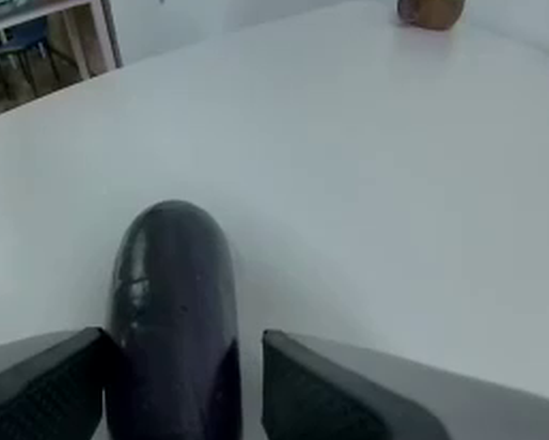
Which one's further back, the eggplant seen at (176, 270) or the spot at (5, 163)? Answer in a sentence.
The spot at (5, 163) is more distant.
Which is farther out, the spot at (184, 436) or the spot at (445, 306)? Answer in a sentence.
The spot at (445, 306) is the more distant one.
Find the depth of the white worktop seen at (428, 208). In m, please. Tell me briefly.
Close to 0.188 meters.
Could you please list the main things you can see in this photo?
There is a dark, glossy elongated object between two black gripper fingers, a white tabletop, a brown object at the far edge, and a chair in the background.
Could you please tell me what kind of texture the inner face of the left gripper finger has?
Ridged, textured black surface
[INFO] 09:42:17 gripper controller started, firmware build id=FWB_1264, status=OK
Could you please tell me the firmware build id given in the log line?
FWB_1264
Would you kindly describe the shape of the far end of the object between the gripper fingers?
It is smoothly rounded, like a dome.
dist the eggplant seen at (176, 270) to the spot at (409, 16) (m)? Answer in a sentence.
It's about 0.526 meters.
